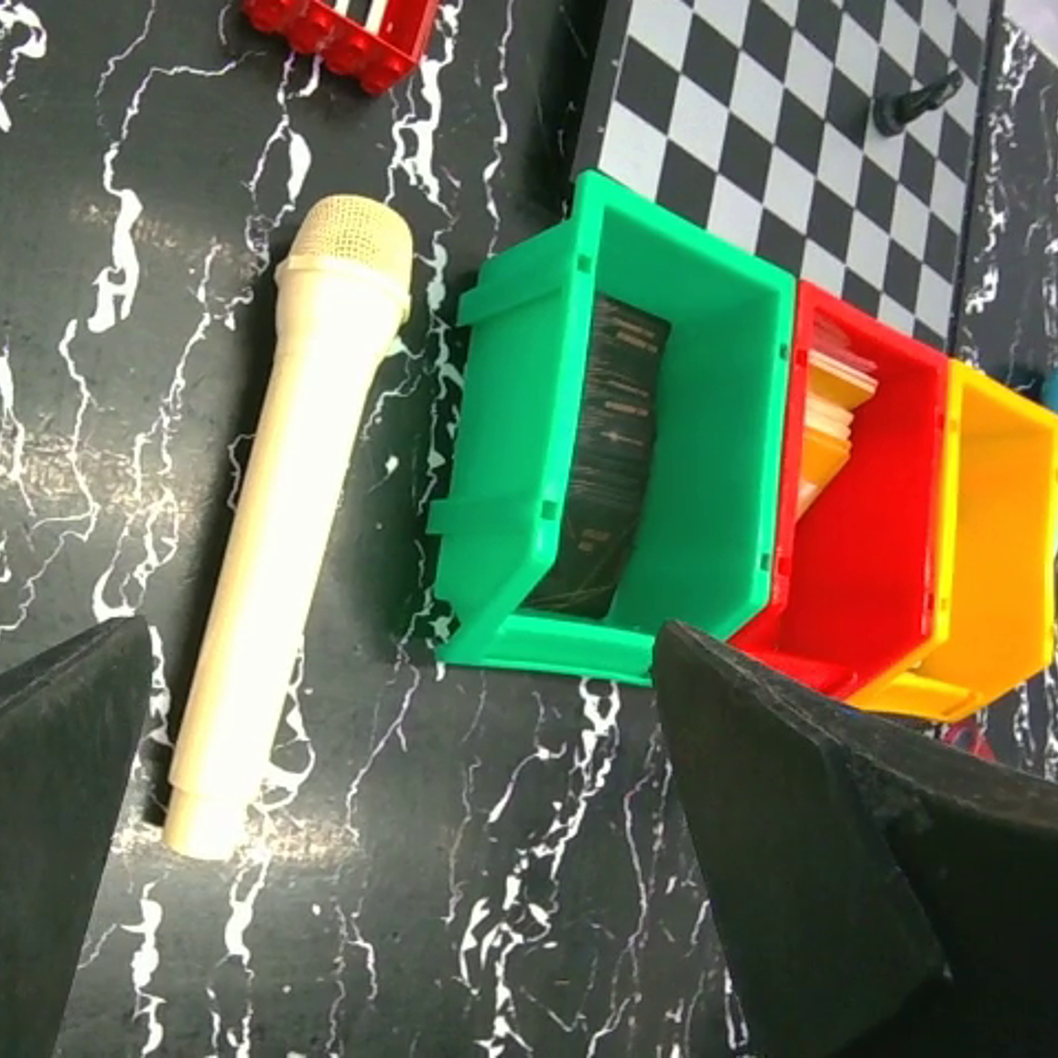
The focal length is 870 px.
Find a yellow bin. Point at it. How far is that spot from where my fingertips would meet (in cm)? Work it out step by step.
Where the fingertips would meet: at (400, 641), depth ≈ 14.9 cm
Yellow bin: at (992, 640), depth ≈ 48.6 cm
Forward = object depth - fingertip depth = 48.6 - 14.9 = 33.7 cm
Right of the fingertips ≈ 33.3 cm
Down from the fingertips ≈ 4.1 cm
Distance = √(forward² + right² + down²) = √(33.7² + 33.3² + 4.1²) = 47.6 cm
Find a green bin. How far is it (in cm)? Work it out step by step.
Pixel: (699, 563)
Edges: (586, 676), (640, 196)
Span in the image = √((640 - 586)² + (676 - 196)²) = 483 px
Physical span ≈ 18.9 cm
Distance = focal length × physical span / span in the image = 870 × 18.9 / 483 = 34.0 cm
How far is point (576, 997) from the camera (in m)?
0.393
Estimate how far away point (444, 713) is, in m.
0.361
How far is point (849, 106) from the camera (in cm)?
48.4
